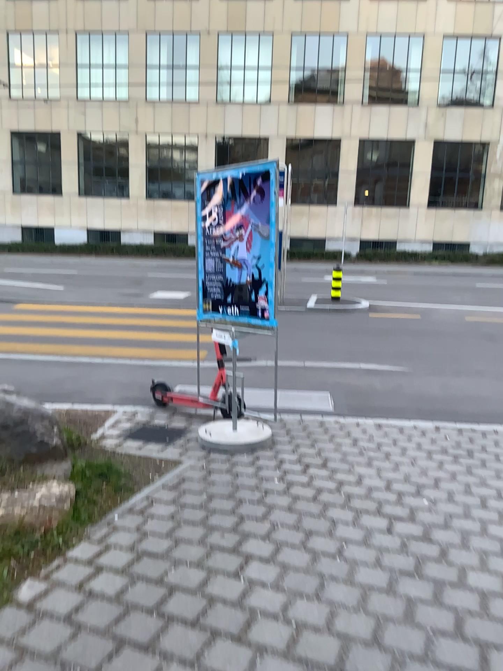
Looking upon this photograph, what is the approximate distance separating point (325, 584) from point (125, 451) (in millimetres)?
2073

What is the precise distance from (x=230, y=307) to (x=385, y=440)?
1742 mm

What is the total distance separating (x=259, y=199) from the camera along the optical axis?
4.27 m

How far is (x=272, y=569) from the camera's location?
269 centimetres

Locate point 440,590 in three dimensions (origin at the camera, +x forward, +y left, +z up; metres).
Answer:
(2.59, -0.88, -1.21)

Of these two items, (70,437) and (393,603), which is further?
(70,437)

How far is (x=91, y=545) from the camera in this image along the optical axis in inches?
112

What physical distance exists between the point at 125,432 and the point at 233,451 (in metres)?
0.91

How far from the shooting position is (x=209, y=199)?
15.3 ft

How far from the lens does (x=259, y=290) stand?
435 cm

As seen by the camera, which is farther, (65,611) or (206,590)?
(206,590)

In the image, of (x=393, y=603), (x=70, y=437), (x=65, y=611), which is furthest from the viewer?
(x=70, y=437)

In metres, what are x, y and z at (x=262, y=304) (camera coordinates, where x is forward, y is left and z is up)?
(4.35, -0.09, 0.19)

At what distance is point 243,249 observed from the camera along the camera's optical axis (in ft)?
14.5

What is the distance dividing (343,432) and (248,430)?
88 centimetres

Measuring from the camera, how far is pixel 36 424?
364cm

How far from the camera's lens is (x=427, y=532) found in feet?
10.3

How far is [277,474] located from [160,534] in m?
1.13

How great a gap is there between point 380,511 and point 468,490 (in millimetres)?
747

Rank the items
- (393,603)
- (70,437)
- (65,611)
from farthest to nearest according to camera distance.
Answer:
(70,437) > (393,603) > (65,611)

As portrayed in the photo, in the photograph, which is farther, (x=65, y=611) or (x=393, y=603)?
(x=393, y=603)

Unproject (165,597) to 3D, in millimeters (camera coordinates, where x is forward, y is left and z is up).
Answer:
(2430, 372, -1172)

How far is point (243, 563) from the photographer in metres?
2.72
